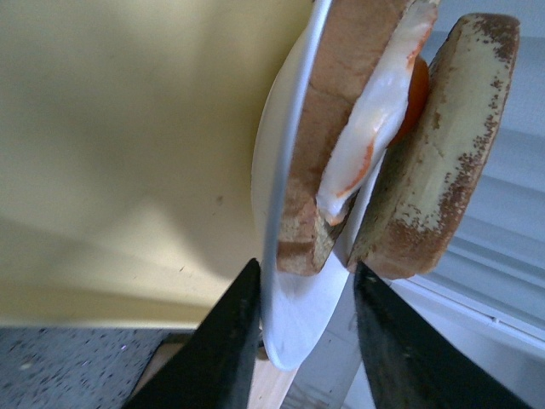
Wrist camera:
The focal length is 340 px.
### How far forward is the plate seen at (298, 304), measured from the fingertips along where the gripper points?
approx. 12 millimetres

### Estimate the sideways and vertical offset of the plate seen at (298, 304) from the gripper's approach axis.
left: 1 millimetre / down: 26 millimetres

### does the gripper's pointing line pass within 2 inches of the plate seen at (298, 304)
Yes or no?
yes

